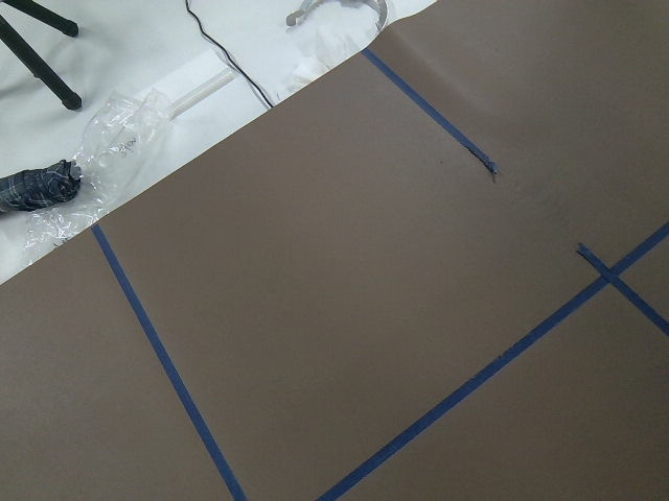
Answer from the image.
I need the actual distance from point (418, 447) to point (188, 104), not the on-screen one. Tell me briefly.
Best guess: 24.1 inches.
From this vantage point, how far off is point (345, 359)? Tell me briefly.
It's 18.6 inches away.
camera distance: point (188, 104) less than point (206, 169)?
no
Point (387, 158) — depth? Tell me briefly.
I'd estimate 21.9 inches.
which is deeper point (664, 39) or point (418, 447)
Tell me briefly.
Farther: point (664, 39)
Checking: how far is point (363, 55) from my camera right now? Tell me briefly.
Approximately 24.5 inches.
